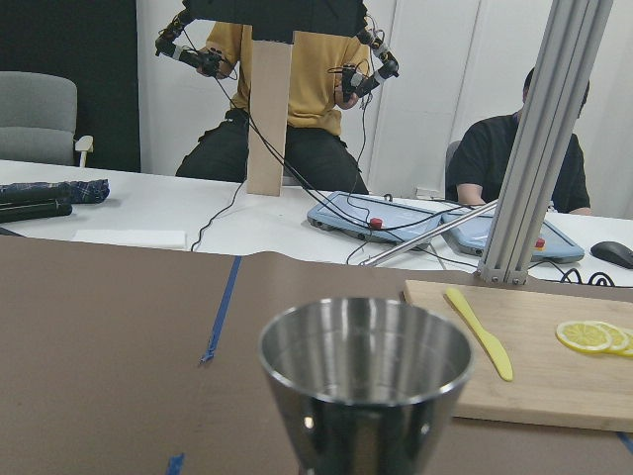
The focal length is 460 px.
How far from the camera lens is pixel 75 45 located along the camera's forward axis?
2112 mm

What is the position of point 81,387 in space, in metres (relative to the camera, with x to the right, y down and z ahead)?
(-0.213, 0.133, 0.415)

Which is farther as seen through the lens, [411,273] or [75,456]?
[411,273]

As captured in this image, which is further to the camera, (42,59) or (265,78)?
(42,59)

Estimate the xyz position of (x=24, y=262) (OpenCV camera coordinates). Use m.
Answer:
(-0.385, 0.030, 0.603)

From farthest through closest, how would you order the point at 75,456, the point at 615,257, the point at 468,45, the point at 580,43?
the point at 468,45
the point at 615,257
the point at 580,43
the point at 75,456

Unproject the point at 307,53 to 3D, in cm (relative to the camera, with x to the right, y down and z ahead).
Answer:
(-3.4, -64.0, 158.3)

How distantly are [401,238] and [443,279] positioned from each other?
13.50 inches

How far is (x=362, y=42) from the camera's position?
1.17 meters

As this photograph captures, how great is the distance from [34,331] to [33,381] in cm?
8.3

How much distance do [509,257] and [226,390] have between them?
0.45m

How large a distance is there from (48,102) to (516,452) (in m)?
2.37

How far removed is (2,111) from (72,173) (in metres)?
1.18

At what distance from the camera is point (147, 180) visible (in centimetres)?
128.7

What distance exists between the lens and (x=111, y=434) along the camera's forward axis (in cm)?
37.2

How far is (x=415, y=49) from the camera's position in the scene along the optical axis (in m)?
2.36

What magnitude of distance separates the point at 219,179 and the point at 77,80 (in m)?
1.26

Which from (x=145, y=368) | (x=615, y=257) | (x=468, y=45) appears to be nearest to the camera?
(x=145, y=368)

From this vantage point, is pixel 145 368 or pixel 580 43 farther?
pixel 580 43

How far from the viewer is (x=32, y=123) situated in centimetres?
212.4

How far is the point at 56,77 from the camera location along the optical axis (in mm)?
2100

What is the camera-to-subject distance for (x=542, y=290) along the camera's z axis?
0.68 metres

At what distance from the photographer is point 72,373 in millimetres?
431
